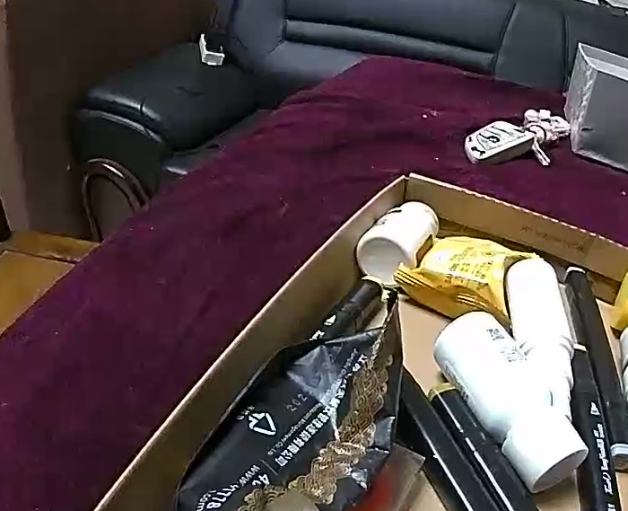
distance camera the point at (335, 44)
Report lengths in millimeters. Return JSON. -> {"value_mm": 1505}
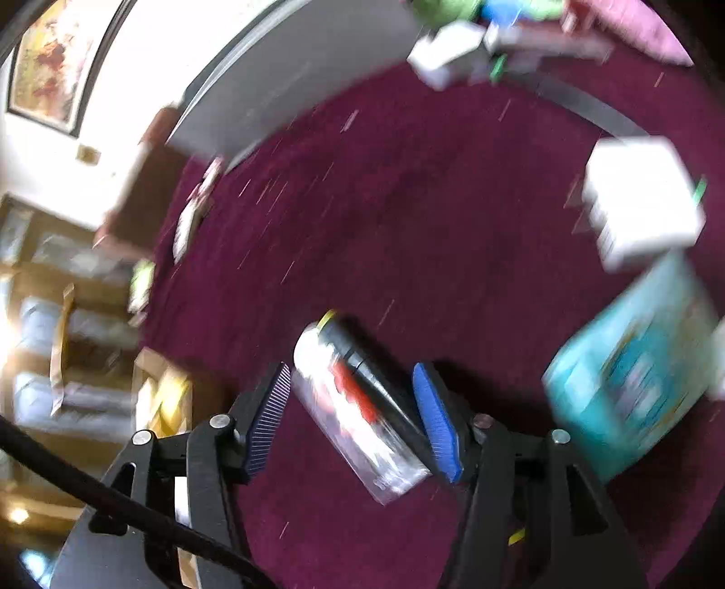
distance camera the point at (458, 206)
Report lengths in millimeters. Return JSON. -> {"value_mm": 127}
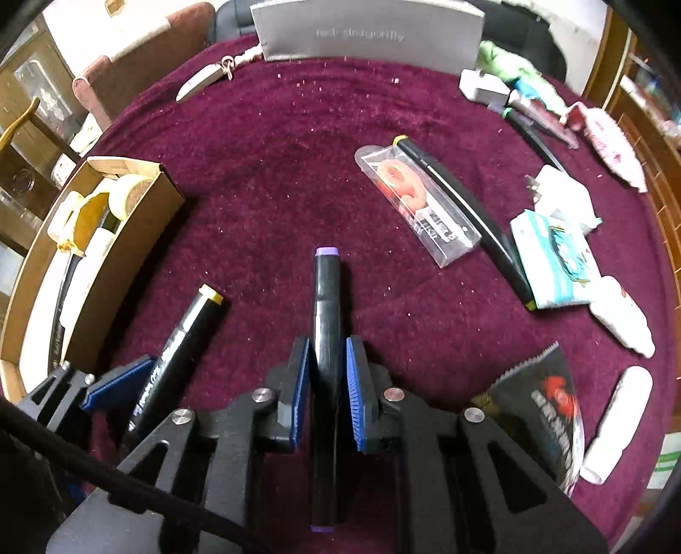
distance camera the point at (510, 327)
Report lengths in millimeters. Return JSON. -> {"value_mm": 121}
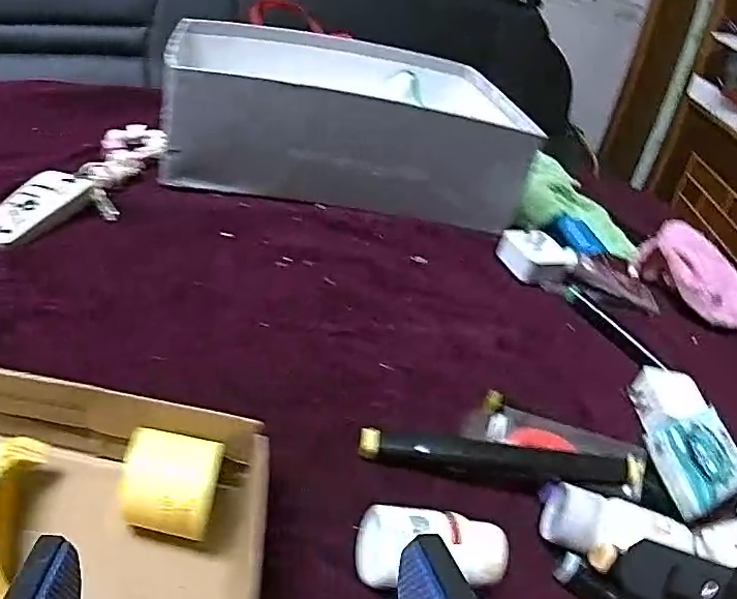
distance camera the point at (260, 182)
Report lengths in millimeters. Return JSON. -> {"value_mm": 464}
